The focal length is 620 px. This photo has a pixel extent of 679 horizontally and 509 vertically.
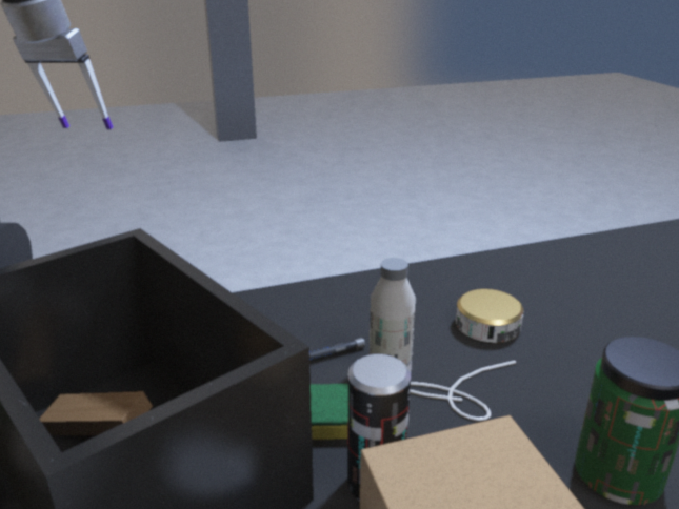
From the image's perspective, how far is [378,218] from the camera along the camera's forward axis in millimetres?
2879

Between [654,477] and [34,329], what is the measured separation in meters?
0.61

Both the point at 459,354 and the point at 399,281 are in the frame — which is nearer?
the point at 399,281

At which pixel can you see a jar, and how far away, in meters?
[635,419], 0.515 meters

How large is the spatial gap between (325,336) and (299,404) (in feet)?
0.97

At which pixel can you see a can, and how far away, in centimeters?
[375, 408], 50.9 centimeters

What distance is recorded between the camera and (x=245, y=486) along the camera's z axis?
500 mm

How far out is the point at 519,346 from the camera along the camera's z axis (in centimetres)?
78.1

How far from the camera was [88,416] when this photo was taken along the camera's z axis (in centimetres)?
61.0

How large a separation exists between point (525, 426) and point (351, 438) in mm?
218

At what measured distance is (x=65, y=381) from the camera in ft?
2.24

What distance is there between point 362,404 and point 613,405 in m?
0.21

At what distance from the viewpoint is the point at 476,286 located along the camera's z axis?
91.6 cm

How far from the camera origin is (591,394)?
558 millimetres

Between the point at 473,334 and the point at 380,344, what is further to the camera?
the point at 473,334

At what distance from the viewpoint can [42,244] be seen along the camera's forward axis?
103.74 inches

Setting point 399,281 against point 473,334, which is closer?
point 399,281

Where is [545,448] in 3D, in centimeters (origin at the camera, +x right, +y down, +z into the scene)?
(20.9, 19.7, 62.4)

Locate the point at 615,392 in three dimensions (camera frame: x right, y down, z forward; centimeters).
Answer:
(23.4, 11.7, 52.1)

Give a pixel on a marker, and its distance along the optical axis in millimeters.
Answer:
(336,349), 759 millimeters
